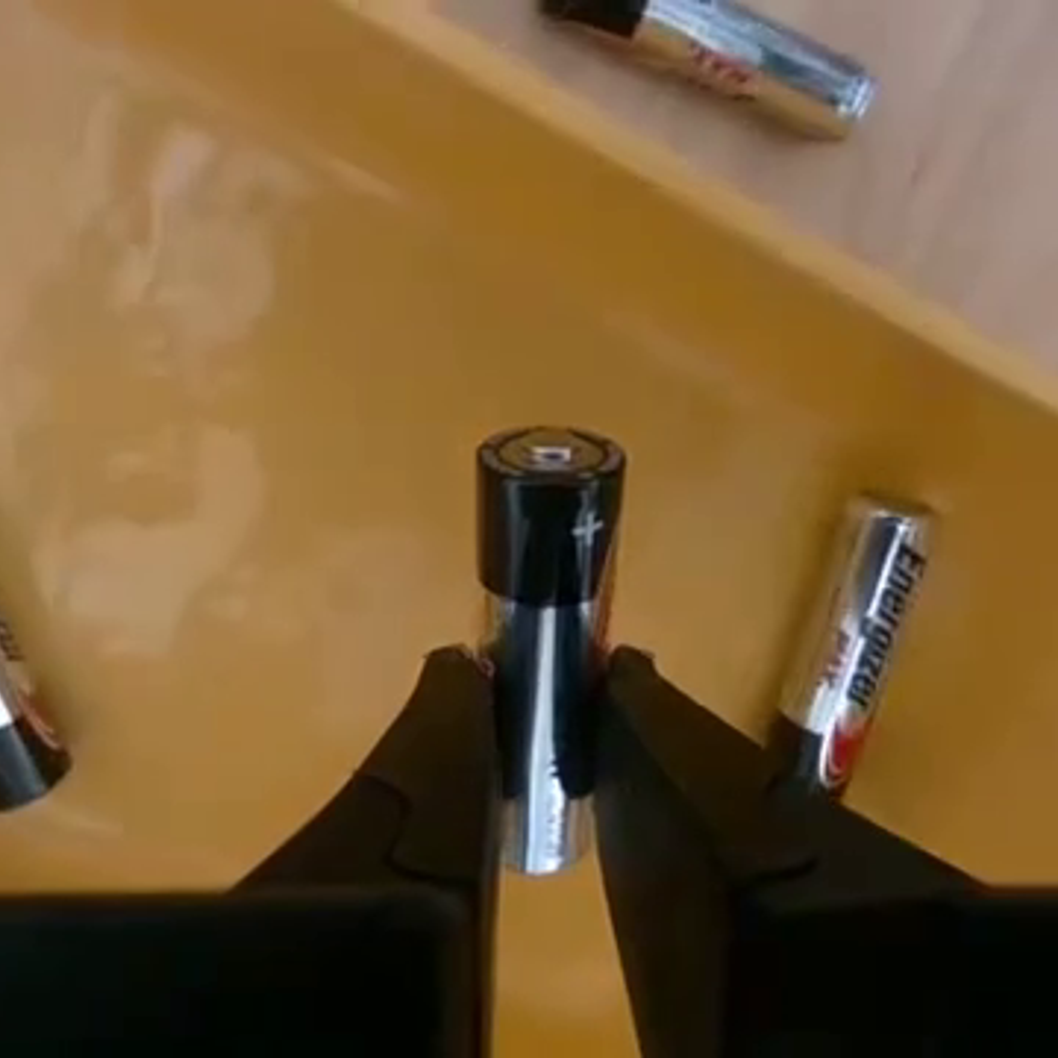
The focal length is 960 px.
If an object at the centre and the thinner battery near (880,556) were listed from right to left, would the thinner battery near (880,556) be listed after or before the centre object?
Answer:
Before
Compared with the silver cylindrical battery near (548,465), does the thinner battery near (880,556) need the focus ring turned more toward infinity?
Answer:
Yes
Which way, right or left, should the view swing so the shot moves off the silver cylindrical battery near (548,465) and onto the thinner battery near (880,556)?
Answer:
Right
